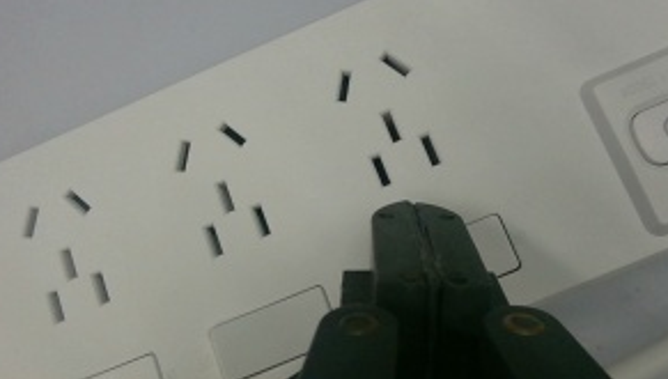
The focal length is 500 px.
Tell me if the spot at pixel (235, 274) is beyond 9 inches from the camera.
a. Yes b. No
b. No
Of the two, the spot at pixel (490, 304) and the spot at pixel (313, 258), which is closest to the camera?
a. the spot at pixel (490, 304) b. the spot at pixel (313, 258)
a. the spot at pixel (490, 304)
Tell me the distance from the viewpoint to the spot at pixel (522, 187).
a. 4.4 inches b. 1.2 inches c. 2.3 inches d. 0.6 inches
a. 4.4 inches
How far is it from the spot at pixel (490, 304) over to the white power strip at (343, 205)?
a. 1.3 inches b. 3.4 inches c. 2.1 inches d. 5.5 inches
c. 2.1 inches
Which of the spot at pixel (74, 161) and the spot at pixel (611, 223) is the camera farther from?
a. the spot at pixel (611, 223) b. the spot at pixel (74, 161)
b. the spot at pixel (74, 161)
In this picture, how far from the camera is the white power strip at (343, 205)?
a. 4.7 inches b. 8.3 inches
a. 4.7 inches
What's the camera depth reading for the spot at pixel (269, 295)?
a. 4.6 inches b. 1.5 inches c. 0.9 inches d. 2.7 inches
a. 4.6 inches
